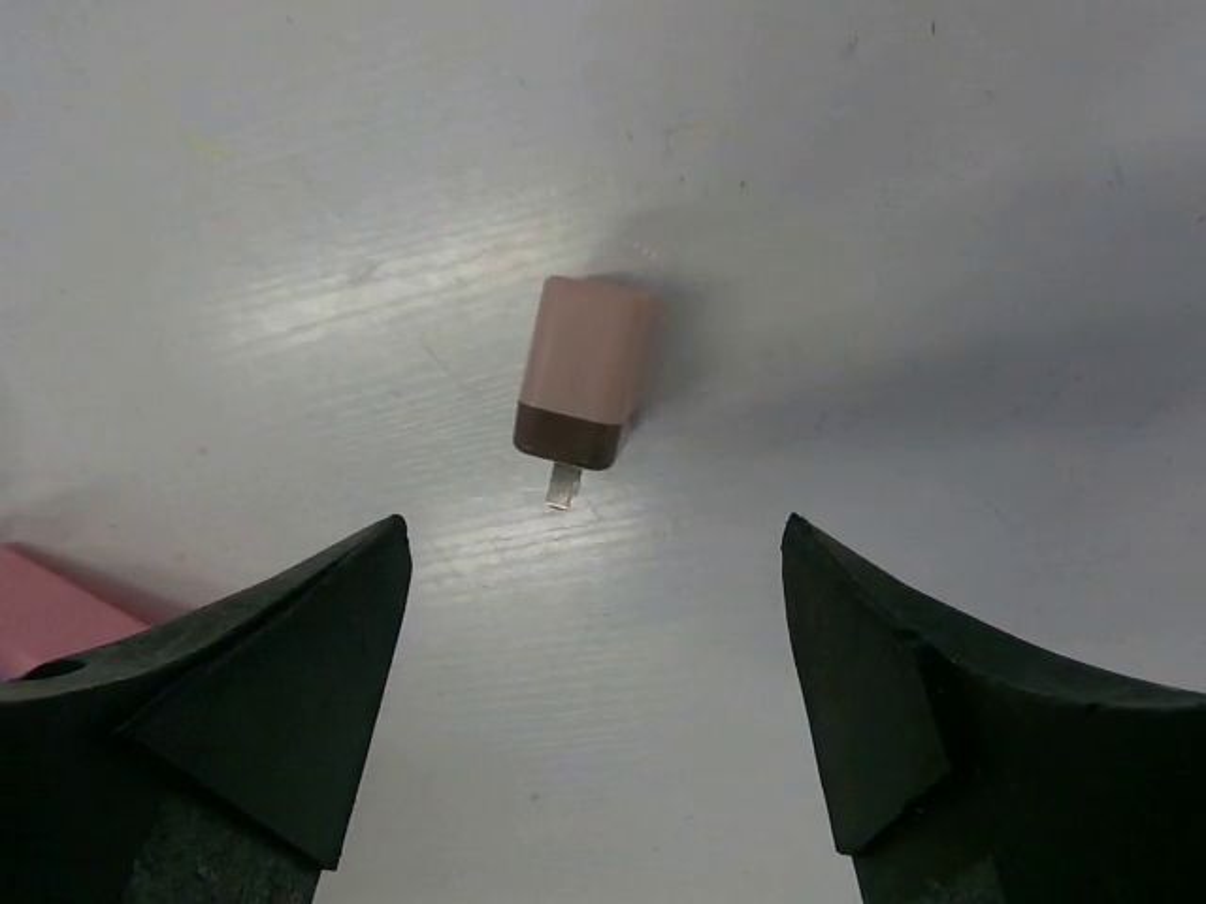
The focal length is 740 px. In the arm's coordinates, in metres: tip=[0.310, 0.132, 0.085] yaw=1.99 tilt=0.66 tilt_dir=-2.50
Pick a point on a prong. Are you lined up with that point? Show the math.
Prong: pixel (562, 484)
Where the gripper would land if it went straight down: (646, 450)
Gap right in the image ≈ -0.025 m
Gap up in the image ≈ -0.011 m
Image right, in the arm's axes = (cos(yaw), sin(yaw)) = (cos(1.99), sin(1.99)) = (-0.407, 0.913)
Image up, in the arm's axes = (-sin(yaw), cos(yaw)) = (-0.913, -0.407)
Move = gap right · image right + gap up · image up = -0.025 · (-0.407, 0.913) + (-0.011) · (-0.913, -0.407) = (0.020, -0.018) m
New position = tip + move = (0.310, 0.132) + (0.020, -0.018) = (0.330, 0.114) m
Distance to move = √(0.020² + (-0.018)²) = 0.027 m
Lined up (within 0.02 m)? 0.027 ≥ 0.02, so no
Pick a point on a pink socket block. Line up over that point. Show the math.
Pink socket block: pixel (51, 620)
Where the gripper would land if it went straight down: (646, 450)
Gap right in the image ≈ -0.196 m
Gap up in the image ≈ -0.059 m
Image right, in the arm's axes = (cos(yaw), sin(yaw)) = (cos(1.99), sin(1.99)) = (-0.407, 0.913)
Image up, in the arm's axes = (-sin(yaw), cos(yaw)) = (-0.913, -0.407)
Move = gap right · image right + gap up · image up = -0.196 · (-0.407, 0.913) + (-0.059) · (-0.913, -0.407) = (0.134, -0.155) m
New position = tip + move = (0.310, 0.132) + (0.134, -0.155) = (0.444, -0.023) m
Distance to move = √(0.134² + (-0.155)²) = 0.205 m
Lined up already (within 0.02 m)? 0.205 ≥ 0.02, so no
